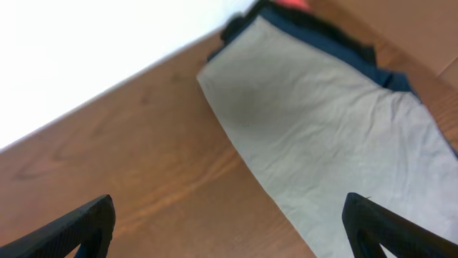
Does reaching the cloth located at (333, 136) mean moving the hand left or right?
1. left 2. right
2
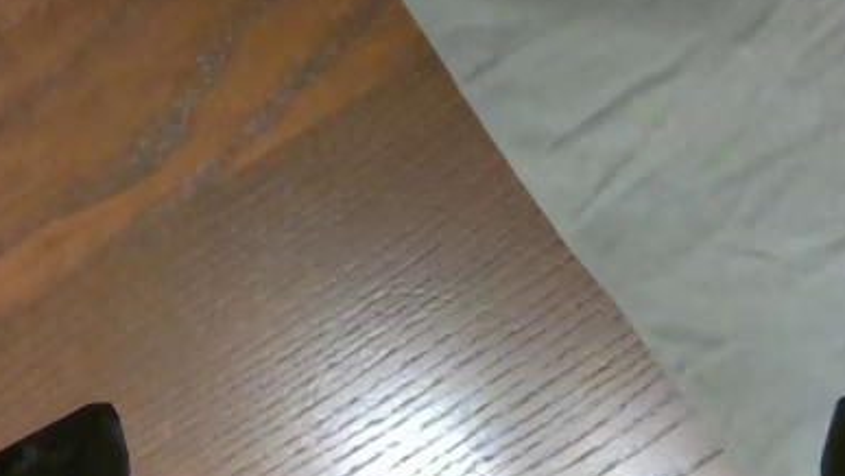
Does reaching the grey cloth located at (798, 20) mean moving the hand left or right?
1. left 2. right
2
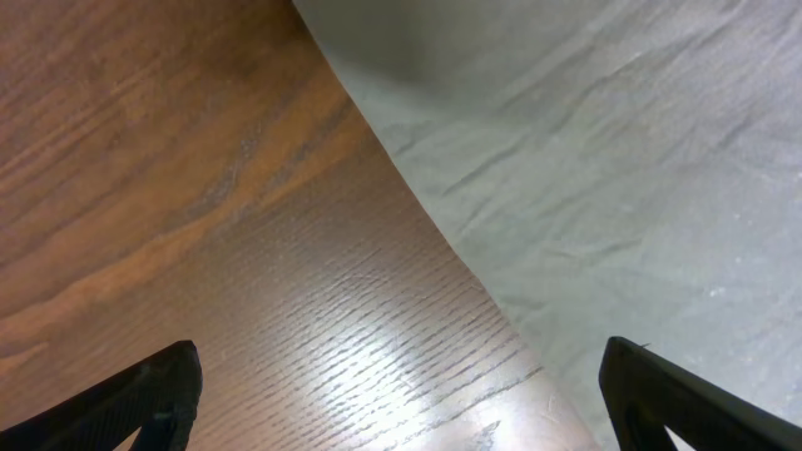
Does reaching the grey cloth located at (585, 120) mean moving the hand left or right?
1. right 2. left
1
